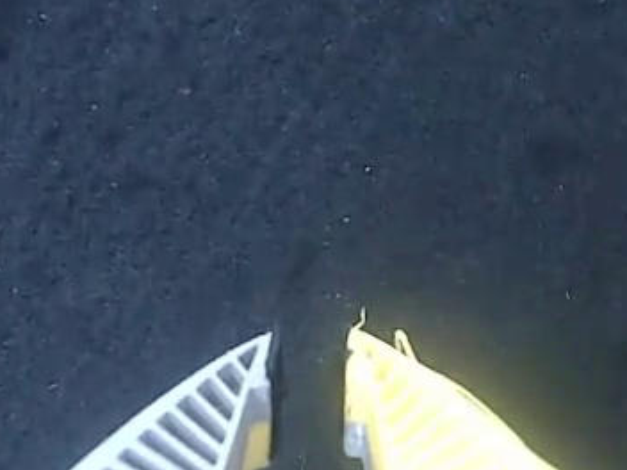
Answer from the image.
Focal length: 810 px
### Depth estimate for the spot at pixel [366, 381], please. Roughly is fine. Write numbers in words.
Twelve centimetres

### What's the camera's distance to the spot at pixel [234, 289]? Roughly is fine. Write numbers in words.
Seventeen centimetres

### Find the distance between the spot at pixel [456, 164] and the camera. Roughly is fine. Write numbers in words.
Eighteen centimetres

### From this vantage point, how far off is the spot at pixel [116, 294]? Roughly is fine. Write numbers in words.
Seventeen centimetres

